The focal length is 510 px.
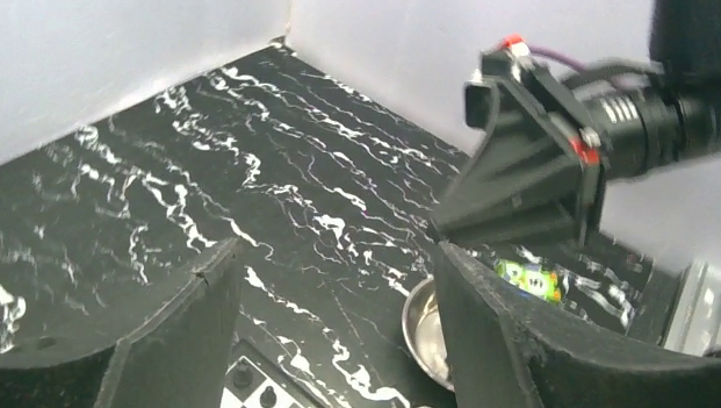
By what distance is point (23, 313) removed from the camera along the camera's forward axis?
47.8 centimetres

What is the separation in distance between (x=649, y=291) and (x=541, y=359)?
0.685m

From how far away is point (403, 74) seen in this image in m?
0.807

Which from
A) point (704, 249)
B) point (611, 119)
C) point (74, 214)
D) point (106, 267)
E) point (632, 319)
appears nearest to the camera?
point (611, 119)

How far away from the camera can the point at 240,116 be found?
2.442 ft

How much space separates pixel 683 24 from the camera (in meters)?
0.266

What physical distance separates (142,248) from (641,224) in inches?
25.49

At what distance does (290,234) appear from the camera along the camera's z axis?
60.7 centimetres

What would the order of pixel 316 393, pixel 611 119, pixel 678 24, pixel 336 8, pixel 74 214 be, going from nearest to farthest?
pixel 678 24, pixel 611 119, pixel 316 393, pixel 74 214, pixel 336 8

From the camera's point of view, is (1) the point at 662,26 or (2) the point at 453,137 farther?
(2) the point at 453,137

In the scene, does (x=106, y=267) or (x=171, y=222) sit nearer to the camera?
(x=106, y=267)

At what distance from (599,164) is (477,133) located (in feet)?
1.689

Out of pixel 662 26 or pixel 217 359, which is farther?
pixel 662 26

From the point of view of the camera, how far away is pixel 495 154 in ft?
0.991

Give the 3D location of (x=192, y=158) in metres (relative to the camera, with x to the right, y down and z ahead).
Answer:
(-0.225, -0.061, 0.665)

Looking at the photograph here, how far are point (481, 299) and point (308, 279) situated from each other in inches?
18.81

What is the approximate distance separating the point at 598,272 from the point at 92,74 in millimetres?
704

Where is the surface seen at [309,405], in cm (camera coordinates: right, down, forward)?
(-4.6, 18.0, 45.2)

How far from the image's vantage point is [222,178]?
65.0cm

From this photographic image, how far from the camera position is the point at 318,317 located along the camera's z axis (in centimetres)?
53.3

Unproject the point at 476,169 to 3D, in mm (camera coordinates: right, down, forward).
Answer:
(67, -20, 295)

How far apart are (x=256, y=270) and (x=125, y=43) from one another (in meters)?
0.366

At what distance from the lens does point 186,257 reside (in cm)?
55.7
